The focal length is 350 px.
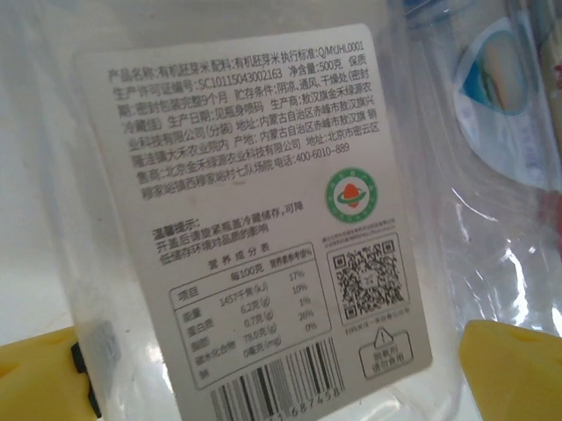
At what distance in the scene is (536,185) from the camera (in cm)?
14.0

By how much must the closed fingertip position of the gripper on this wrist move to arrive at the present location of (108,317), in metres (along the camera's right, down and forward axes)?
(-0.066, 0.005, 0.033)

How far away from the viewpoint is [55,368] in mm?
72

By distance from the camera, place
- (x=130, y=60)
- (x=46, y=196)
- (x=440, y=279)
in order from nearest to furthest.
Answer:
(x=130, y=60) < (x=46, y=196) < (x=440, y=279)

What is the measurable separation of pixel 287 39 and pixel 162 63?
0.03 metres

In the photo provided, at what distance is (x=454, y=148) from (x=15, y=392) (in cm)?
14.8

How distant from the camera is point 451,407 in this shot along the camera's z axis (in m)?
0.15

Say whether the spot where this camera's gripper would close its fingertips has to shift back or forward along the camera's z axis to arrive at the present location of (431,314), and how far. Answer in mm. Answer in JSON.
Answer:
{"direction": "forward", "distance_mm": 49}

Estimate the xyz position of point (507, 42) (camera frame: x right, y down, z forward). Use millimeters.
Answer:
(86, -64, 130)

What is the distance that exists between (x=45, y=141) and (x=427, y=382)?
0.18 metres

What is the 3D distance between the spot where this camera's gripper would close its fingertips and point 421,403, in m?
0.09

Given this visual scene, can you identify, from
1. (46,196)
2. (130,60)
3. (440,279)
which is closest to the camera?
(130,60)

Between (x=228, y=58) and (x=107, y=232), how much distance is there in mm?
83

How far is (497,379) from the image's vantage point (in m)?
0.08

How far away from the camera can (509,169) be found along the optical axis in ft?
0.45

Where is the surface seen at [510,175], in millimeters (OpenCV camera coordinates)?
(93, -14, 138)

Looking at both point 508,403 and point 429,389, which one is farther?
point 429,389

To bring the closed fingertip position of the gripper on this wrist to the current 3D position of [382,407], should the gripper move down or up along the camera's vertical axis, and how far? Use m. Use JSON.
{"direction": "down", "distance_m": 0.049}

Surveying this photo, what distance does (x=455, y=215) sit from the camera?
0.14 m

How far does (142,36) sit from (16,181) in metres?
0.07

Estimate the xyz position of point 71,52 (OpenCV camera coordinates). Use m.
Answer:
(-0.071, -0.053, 0.116)

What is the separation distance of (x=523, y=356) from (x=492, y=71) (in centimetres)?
10.7

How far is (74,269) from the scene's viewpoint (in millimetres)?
124

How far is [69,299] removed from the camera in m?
0.12

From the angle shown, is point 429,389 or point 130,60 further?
point 429,389

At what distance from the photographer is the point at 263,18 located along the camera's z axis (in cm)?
12.0
